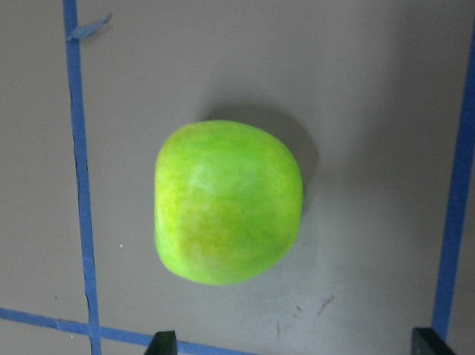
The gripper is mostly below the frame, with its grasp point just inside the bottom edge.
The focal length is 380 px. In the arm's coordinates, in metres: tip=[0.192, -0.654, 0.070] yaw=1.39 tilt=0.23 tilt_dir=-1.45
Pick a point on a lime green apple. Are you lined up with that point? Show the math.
Lime green apple: at (230, 202)
Where the gripper would land: (311, 267)
Gap right in the picture ≈ -0.028 m
Gap up in the picture ≈ 0.056 m
Picture right, in the arm's axes = (cos(yaw), sin(yaw)) = (cos(1.39), sin(1.39)) = (0.180, 0.984)
Picture up, in the arm's axes = (-sin(yaw), cos(yaw)) = (-0.984, 0.180)
Move = gap right × picture right + gap up × picture up = -0.028 × (0.180, 0.984) + 0.056 × (-0.984, 0.180) = (-0.060, -0.017) m
Goal = tip + move = (0.192, -0.654) + (-0.060, -0.017) = (0.132, -0.671) m
Length of the move = √((-0.060)² + (-0.017)²) = 0.062 m
Lined up (within 0.02 m)? 0.062 ≥ 0.02, so no
